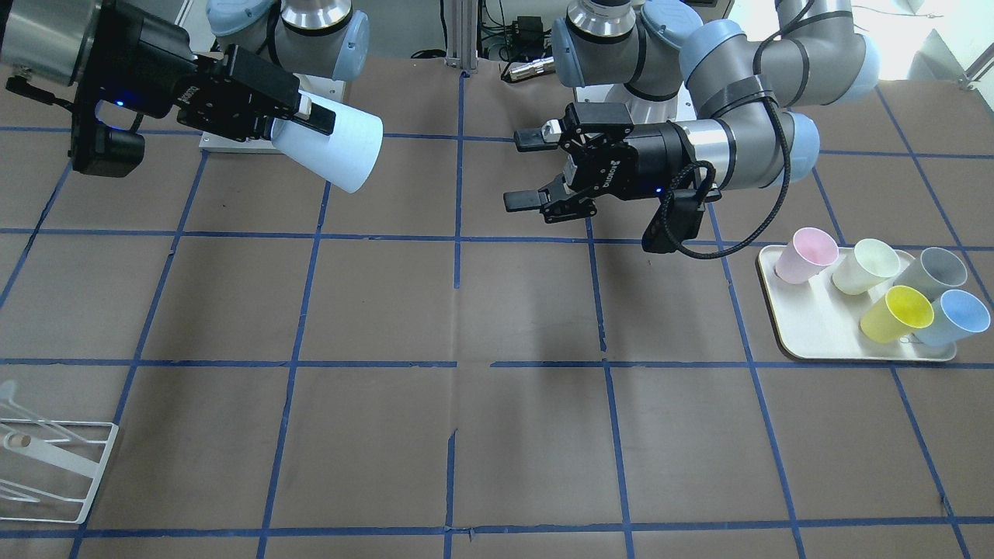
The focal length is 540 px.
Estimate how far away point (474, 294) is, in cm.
91.6
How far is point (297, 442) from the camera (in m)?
0.783
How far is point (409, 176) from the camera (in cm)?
103.6
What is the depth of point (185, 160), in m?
1.035
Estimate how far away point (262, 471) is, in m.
0.763
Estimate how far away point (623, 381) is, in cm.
85.2
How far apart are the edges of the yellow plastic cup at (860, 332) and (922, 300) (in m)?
0.102
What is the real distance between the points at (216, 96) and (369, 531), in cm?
56.8
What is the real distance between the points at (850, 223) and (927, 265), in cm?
15.6
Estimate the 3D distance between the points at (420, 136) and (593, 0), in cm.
41.7
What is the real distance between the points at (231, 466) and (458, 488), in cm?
32.3
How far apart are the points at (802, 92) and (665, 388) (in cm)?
45.7
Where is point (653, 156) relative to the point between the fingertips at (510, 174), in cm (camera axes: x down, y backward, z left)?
-1.4, 1.3, -13.7
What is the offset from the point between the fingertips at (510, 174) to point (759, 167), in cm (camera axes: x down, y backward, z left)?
-1.0, -1.3, -25.2
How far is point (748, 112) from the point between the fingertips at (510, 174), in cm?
25.4
